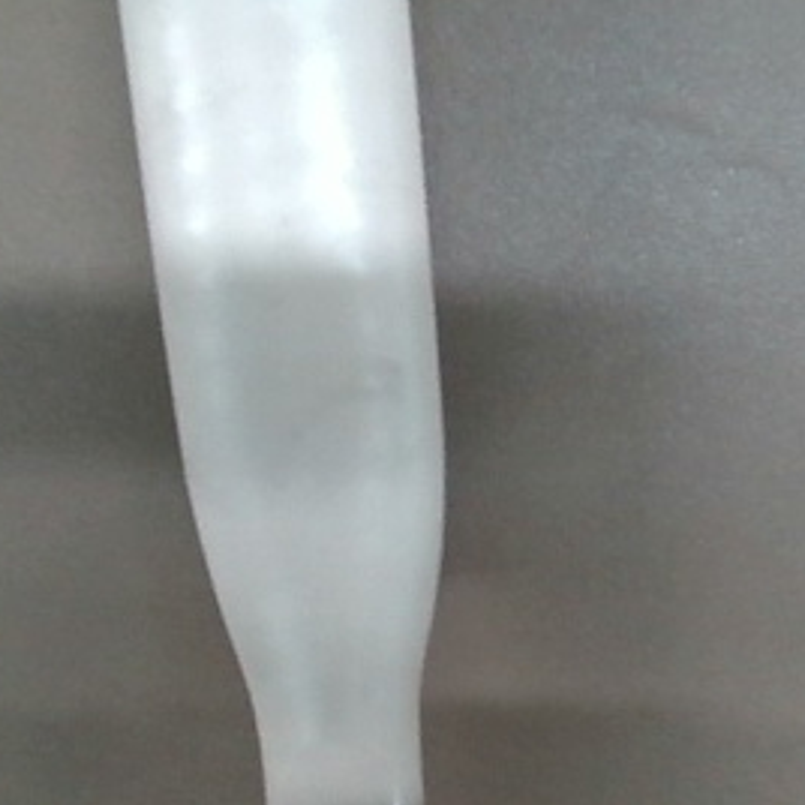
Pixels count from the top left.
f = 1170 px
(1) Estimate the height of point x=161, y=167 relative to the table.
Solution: 0.041 metres
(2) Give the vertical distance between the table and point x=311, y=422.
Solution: 0.045 metres
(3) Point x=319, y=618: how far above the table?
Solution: 0.044 metres
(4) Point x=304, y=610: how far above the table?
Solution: 0.044 metres
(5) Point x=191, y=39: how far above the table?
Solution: 0.044 metres
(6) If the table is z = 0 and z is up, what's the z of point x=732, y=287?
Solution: 0.000 metres
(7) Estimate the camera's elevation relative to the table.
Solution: 0.203 metres
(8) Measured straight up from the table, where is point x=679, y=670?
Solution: 0.000 metres
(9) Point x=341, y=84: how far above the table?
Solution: 0.042 metres
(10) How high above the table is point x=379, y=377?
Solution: 0.043 metres
